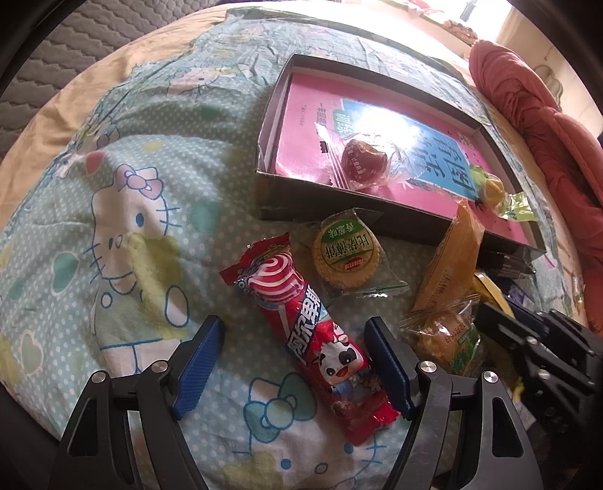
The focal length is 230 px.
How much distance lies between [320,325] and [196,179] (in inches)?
4.51

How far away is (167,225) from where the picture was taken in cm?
10.6

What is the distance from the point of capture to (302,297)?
100mm

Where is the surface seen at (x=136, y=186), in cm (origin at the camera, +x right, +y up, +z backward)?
(-9.5, 4.3, -11.0)

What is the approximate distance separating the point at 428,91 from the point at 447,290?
0.399 metres

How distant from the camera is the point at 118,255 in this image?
0.313ft

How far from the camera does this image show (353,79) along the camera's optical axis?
0.221 metres

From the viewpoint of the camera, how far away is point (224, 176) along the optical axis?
144 millimetres

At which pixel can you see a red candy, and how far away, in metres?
[363, 161], 0.133 metres

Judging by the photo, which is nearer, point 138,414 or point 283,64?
point 138,414

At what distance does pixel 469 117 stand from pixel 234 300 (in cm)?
39.1

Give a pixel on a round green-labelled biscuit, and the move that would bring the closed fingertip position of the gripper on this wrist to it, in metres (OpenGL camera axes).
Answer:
(345, 258), offset (0.024, 0.035, 0.020)

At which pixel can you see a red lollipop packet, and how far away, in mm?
(312,323), 96 mm

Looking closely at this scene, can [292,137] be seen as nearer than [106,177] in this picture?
No

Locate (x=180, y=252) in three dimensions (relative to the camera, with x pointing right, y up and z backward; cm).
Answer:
(-5.8, 0.3, -10.5)

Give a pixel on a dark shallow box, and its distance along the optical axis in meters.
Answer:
[323,210], 0.127 meters

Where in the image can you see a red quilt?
(546, 124)

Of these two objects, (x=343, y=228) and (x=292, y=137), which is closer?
(x=343, y=228)

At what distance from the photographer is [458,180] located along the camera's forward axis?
18.9 centimetres

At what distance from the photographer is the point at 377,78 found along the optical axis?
0.217 metres

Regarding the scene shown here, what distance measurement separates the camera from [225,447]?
0.080 metres

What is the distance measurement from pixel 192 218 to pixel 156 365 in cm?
7.7
